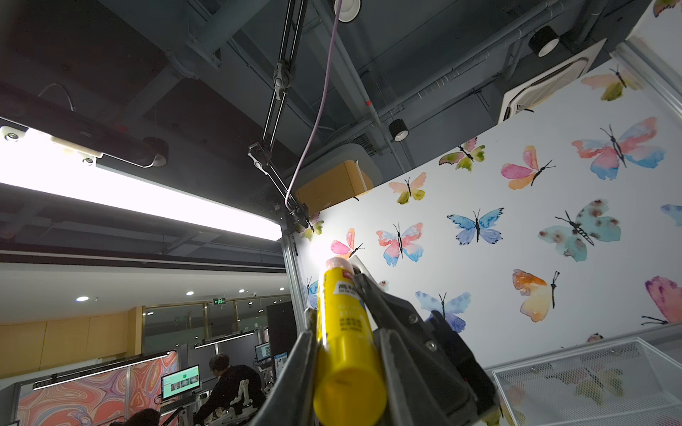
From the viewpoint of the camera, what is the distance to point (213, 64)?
5.103ft

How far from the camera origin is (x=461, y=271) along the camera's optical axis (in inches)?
25.83

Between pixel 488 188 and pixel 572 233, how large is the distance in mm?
206

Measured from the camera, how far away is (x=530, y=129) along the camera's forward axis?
66.2 centimetres

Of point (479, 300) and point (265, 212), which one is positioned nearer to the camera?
point (479, 300)

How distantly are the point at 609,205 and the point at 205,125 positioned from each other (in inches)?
114.29

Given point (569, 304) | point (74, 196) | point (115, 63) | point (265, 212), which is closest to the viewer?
point (74, 196)

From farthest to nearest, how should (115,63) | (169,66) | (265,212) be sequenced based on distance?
(115,63) → (169,66) → (265,212)

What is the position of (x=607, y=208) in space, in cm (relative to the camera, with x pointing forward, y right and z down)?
(55.0, 61.4, -0.7)

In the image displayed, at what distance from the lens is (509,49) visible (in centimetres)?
241.4

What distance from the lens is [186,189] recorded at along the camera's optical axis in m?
0.529

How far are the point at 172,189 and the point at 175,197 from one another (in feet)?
0.061

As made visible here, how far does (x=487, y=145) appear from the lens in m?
0.706

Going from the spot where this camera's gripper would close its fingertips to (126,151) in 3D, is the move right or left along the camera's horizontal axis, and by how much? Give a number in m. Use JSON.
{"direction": "left", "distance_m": 0.323}

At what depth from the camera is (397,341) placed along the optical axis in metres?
0.085

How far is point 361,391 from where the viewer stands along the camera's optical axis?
0.235 feet

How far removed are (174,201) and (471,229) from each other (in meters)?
0.744

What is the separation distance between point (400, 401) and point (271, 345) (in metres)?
0.889

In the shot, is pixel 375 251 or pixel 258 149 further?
pixel 375 251

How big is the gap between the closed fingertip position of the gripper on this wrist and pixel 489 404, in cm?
9.9

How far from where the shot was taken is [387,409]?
0.246ft

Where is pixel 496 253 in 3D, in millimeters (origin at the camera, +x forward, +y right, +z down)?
(632, 406, 104)

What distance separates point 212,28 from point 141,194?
1457mm

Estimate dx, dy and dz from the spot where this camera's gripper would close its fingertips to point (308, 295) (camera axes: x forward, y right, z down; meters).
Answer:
(0.693, -0.114, 0.209)

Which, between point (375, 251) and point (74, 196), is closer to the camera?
point (74, 196)

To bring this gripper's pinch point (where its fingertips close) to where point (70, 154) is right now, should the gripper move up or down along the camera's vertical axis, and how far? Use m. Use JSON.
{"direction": "up", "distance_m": 0.131}

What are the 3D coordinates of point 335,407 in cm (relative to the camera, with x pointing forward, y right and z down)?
(7.1, -0.2, 5.5)
